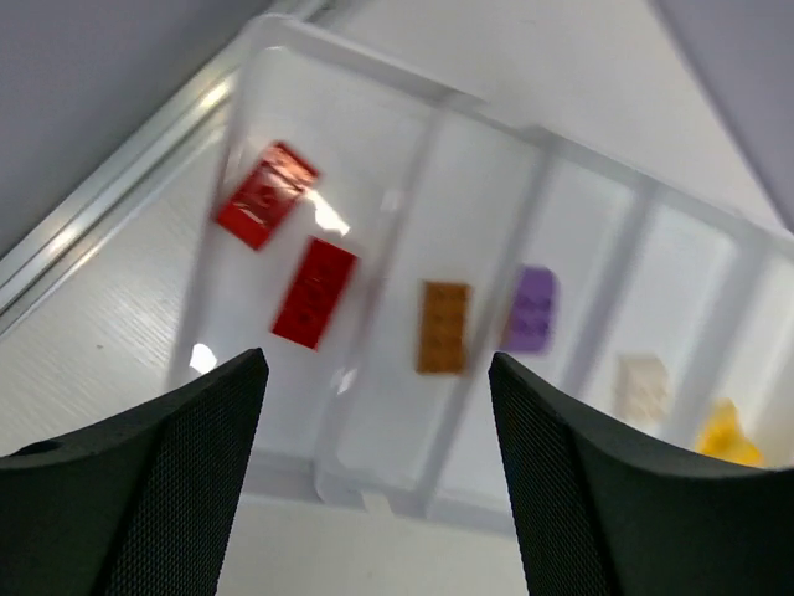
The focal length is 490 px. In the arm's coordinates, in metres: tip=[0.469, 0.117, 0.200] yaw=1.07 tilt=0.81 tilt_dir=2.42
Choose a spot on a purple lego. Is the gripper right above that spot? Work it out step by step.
Purple lego: pixel (530, 323)
Going straight down, the gripper lands at: (330, 305)
Offset right in the picture ≈ 0.136 m
Offset up in the picture ≈ -0.015 m
Picture right, in the arm's axes = (cos(yaw), sin(yaw)) = (cos(1.07), sin(1.07)) = (0.480, 0.877)
Picture up, in the arm's axes = (-sin(yaw), cos(yaw)) = (-0.877, 0.480)
Move = offset right × picture right + offset up × picture up = 0.136 × (0.480, 0.877) + (-0.015) × (-0.877, 0.480) = (0.078, 0.112) m
Target = tip + move = (0.469, 0.117) + (0.078, 0.112) = (0.547, 0.229) m
Distance to move = √(0.078² + 0.112²) = 0.136 m
Lined up (within 0.02 m)? 0.136 ≥ 0.02, so no
